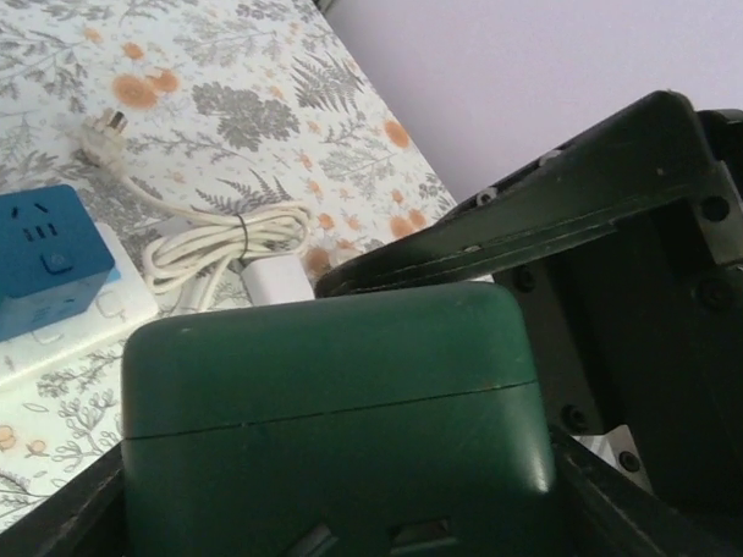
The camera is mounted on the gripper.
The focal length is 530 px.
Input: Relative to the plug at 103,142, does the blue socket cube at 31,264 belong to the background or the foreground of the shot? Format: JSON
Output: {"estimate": "the foreground"}
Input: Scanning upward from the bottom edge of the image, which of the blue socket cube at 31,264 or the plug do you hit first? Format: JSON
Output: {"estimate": "the blue socket cube"}
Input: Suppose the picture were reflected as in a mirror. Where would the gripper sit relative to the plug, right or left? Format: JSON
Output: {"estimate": "left"}
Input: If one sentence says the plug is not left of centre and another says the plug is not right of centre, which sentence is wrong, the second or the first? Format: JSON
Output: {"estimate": "the first"}
